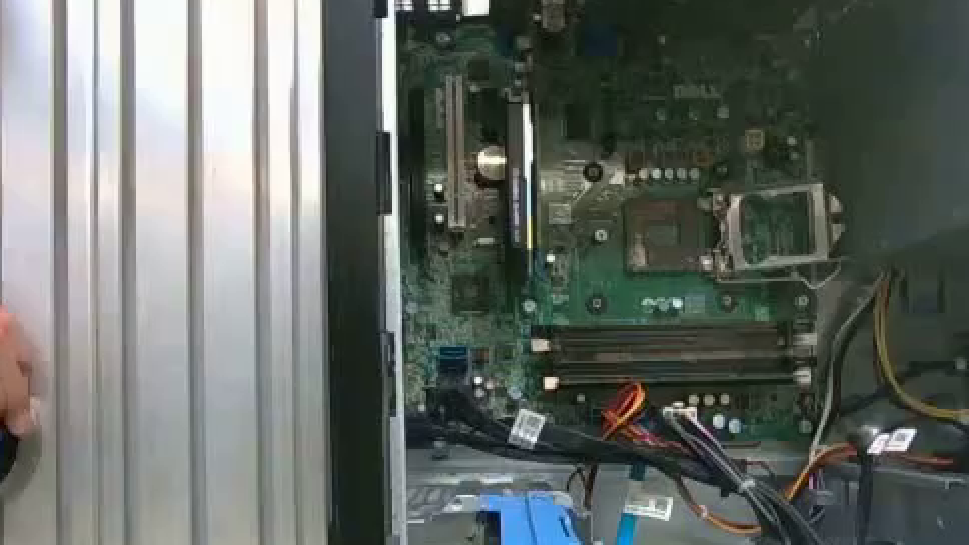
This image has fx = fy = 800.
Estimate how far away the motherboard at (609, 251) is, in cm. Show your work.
True size: about 20.5 cm
Opposite edges: (601, 404), (620, 52)
Apparent size = sqrt((620 - 601)^2 + (404 - 52)^2) = 353 px
Distance from the camera = focal length * true size / apparent size = 800 * 20.5 / 353 = 46.5 cm
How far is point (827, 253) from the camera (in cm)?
43.2
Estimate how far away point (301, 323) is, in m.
0.472
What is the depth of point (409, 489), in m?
0.453
